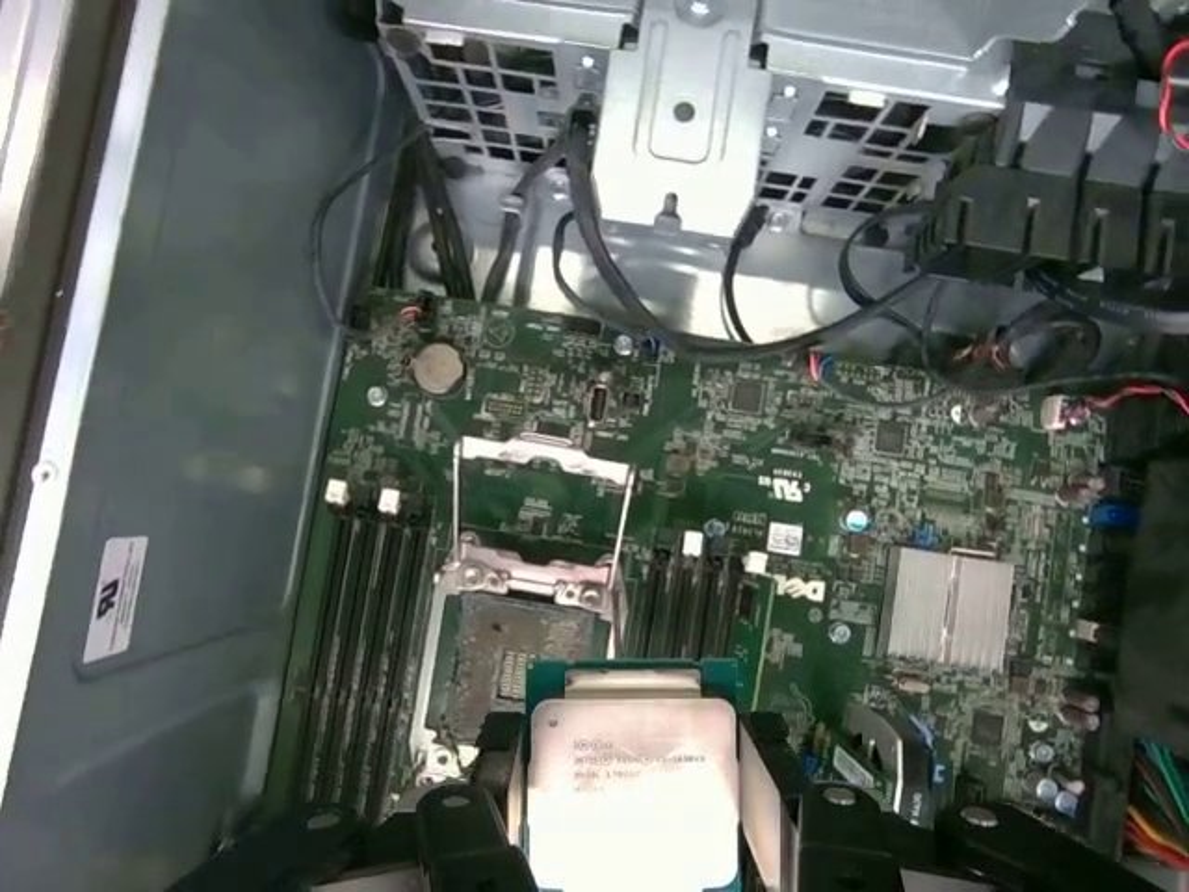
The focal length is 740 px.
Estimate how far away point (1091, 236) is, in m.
0.220
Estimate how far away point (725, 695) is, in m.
0.160
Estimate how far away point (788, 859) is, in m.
0.109
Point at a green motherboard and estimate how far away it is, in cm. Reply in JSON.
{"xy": [881, 558], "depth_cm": 28.7}
